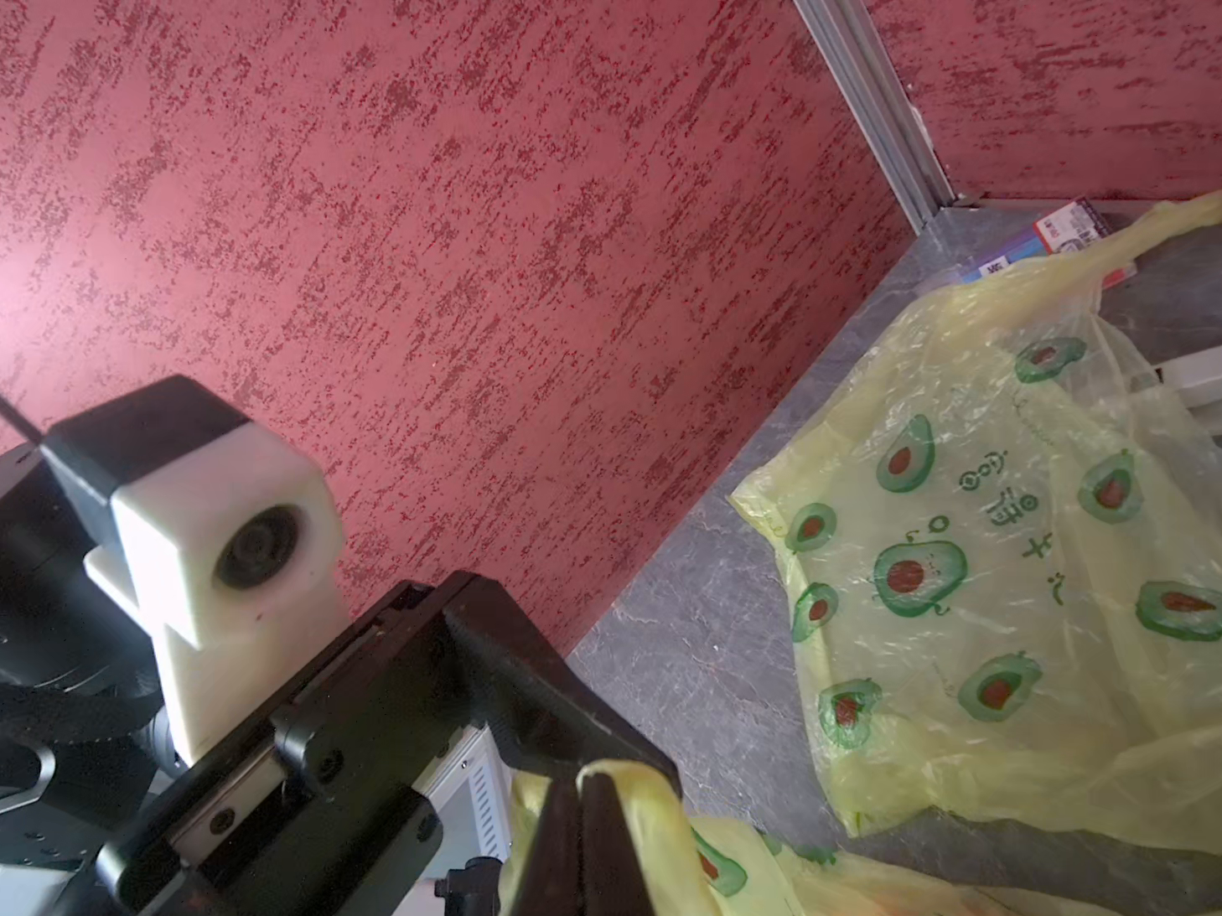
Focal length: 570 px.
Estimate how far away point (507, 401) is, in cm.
60.6
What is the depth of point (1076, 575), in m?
0.354
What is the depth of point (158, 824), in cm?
13.1
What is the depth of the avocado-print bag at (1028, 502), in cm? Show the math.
Actual span: about 37.6 cm
Edges: (948, 288), (1158, 846)
Apparent span = sqrt((1158 - 948)^2 + (846 - 288)^2) = 596 px
Distance = focal length * actual span / apparent span = 570 * 37.6 / 596 = 36.0 cm
